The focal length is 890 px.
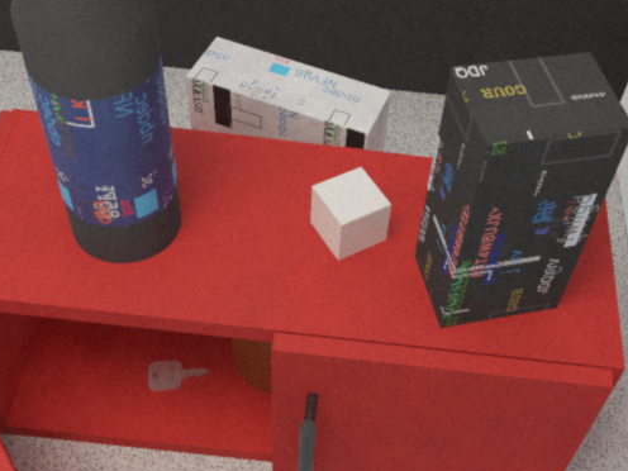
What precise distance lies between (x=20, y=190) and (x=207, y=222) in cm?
13.7

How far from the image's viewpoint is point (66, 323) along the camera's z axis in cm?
81.8

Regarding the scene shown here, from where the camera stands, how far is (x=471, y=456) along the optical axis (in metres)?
0.675

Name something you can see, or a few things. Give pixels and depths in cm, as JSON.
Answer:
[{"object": "key", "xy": [170, 375], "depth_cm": 78.4}, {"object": "block", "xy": [350, 213], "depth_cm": 61.0}, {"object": "box", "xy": [517, 184], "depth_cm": 49.5}]

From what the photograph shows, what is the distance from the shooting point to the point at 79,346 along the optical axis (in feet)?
2.636

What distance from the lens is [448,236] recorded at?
1.811 feet

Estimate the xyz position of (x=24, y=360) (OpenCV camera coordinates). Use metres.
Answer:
(-0.246, 0.107, 0.783)

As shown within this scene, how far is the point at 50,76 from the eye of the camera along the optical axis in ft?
1.647

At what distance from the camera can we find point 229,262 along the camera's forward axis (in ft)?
2.068

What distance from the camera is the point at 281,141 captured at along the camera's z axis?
70.7 centimetres

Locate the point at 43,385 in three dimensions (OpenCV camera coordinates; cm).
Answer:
(-22.9, 12.8, 77.8)

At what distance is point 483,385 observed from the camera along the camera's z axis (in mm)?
592
